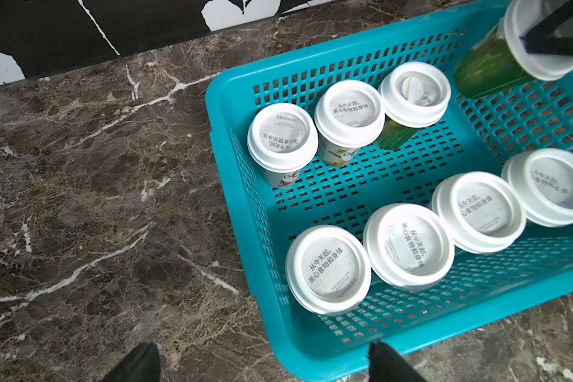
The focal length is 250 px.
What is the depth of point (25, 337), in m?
0.274
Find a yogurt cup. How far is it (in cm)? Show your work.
Position in the image: (283, 132)
Opposite edges: (260, 167), (305, 110)
Span in the image = √((305 - 260)² + (167 - 110)²) = 73 px
Real span ≈ 7.2 cm
Distance from the camera = focal length · real span / span in the image = 250 · 7.2 / 73 = 24.7 cm
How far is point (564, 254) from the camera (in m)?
0.204
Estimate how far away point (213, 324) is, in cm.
27.4
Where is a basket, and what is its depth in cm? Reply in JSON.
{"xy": [547, 121], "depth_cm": 26.1}
